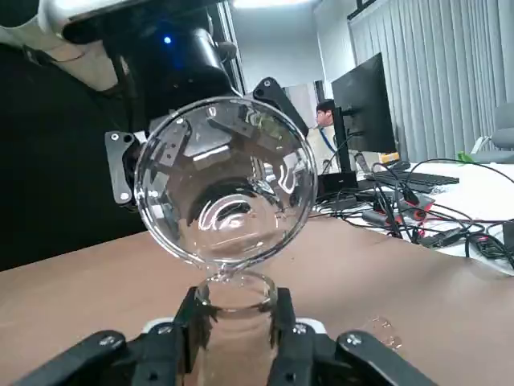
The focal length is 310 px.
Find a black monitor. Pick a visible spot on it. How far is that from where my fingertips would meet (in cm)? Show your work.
Where the fingertips would meet: pixel (241, 303), depth: about 15.6 cm
Black monitor: pixel (361, 100), depth: about 115.1 cm
Forward = object depth - fingertip depth = 115.1 - 15.6 = 99.5 cm
Right of the fingertips: about 39.3 cm
Down from the fingertips: about -40.4 cm
Distance = sqrt(forward^2 + right^2 + down^2) = sqrt(99.5^2 + 39.3^2 + (-40.4)^2) = 114.4 cm
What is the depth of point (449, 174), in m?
1.055
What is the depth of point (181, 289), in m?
0.659
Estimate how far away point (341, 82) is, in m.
1.318
